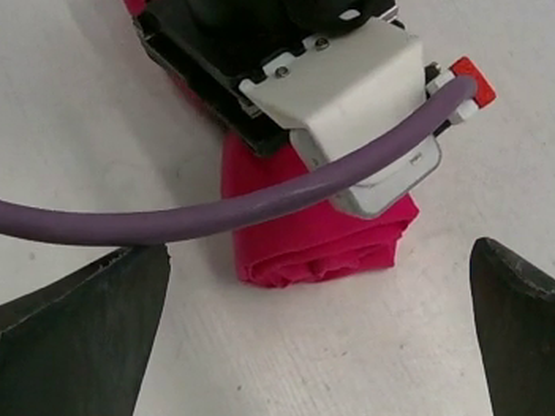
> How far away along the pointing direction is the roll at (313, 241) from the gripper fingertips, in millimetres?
86 mm ahead.
